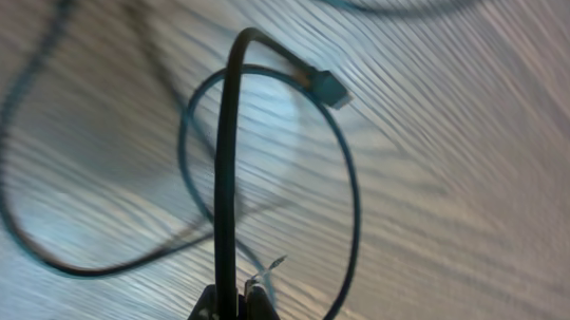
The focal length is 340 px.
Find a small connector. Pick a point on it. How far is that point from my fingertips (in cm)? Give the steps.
Where the fingertips would meet: pixel (236, 302), depth ~ 9.5 cm
Small connector: pixel (326, 87), depth ~ 20.8 cm
Forward = object depth - fingertip depth = 20.8 - 9.5 = 11.3 cm
Right of the fingertips ~ 5.3 cm
Down from the fingertips ~ -9.1 cm
Total distance = sqrt(forward**2 + right**2 + down**2) = sqrt(11.3**2 + 5.3**2 + (-9.1)**2) = 15.4 cm
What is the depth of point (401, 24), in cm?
20.2
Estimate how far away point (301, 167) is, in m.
0.23
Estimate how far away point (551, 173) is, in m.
0.26
